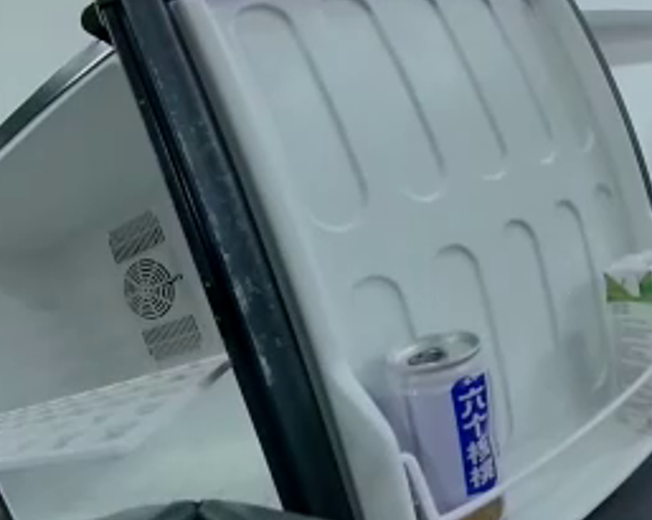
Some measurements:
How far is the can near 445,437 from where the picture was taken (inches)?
I'd say 6.6 in.
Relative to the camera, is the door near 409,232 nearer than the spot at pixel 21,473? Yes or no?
Yes.
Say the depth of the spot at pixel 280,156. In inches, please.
Roughly 8.1 in.
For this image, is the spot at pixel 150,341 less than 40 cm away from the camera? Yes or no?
No.
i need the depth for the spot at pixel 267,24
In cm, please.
Maybe 21.4 cm.
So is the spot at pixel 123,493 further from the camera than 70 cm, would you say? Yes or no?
No.
